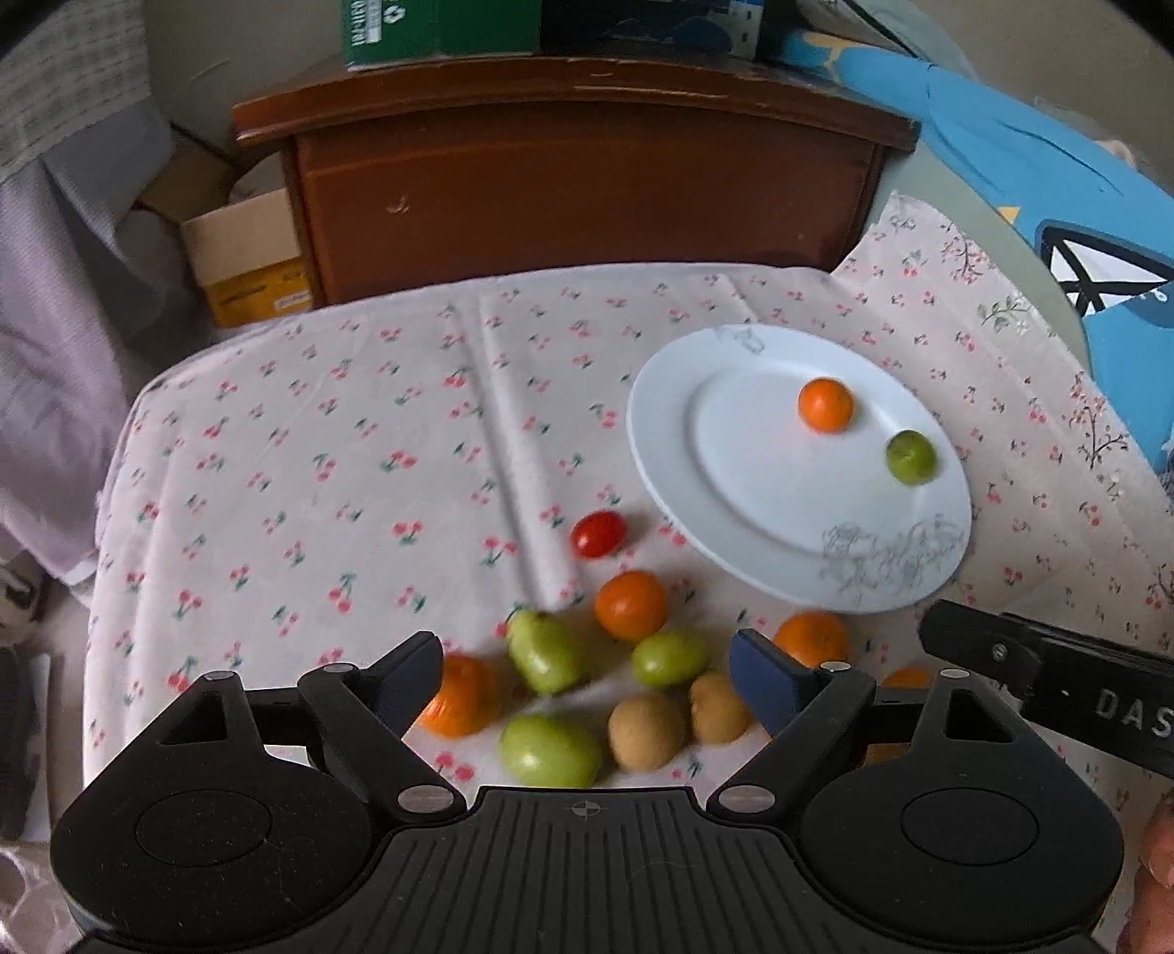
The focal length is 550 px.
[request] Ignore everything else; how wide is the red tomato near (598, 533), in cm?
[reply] Something like 2.6cm.
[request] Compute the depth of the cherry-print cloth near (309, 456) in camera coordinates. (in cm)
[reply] Somewhere near 26.5cm.
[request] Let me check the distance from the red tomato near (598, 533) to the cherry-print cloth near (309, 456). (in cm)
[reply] Around 16.1cm.
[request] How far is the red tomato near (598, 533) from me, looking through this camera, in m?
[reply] It's about 0.233m away.
